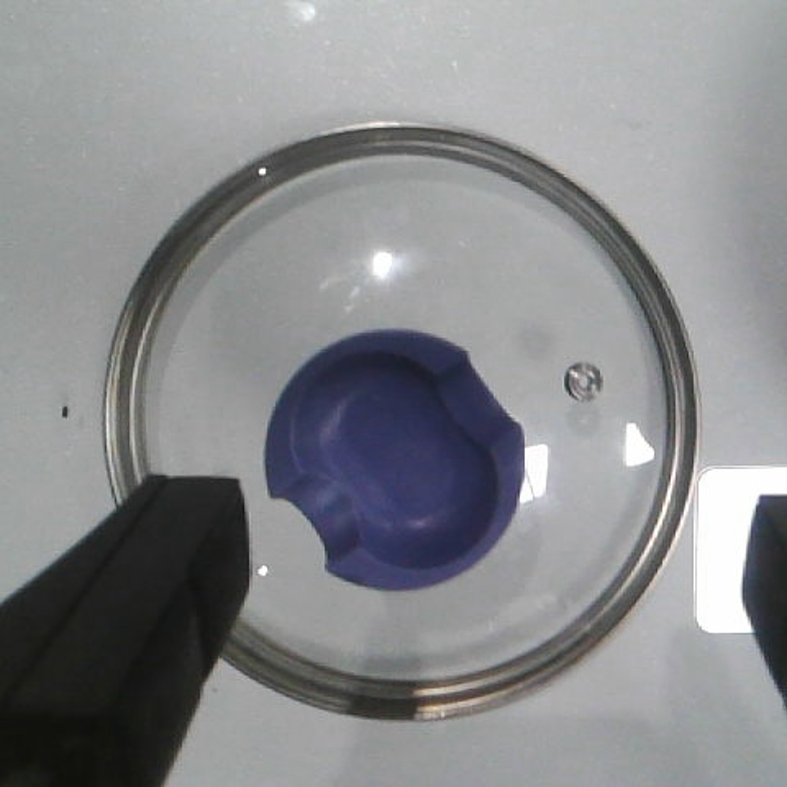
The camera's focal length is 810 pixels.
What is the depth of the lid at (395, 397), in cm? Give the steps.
Actual span: about 17.7 cm
Edges: (242, 171), (574, 659)
Span in pixels = sqrt((574 - 242)^2 + (659 - 171)^2) = 590 px
Depth = focal length * actual span / span in pixels = 810 * 17.7 / 590 = 24.3 cm
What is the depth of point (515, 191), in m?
0.239
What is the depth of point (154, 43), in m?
0.230
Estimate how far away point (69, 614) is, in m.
0.082
